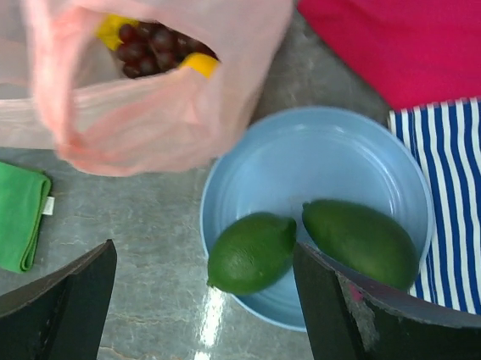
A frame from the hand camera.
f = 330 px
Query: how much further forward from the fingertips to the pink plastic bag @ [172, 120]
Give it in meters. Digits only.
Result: 0.121
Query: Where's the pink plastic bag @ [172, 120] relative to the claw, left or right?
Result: left
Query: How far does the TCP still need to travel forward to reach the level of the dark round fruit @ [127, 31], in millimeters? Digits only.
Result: 295
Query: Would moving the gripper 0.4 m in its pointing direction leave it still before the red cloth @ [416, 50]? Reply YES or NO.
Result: NO.
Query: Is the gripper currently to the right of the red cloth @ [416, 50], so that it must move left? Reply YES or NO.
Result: NO.
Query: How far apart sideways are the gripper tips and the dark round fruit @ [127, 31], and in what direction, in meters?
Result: left: 0.083
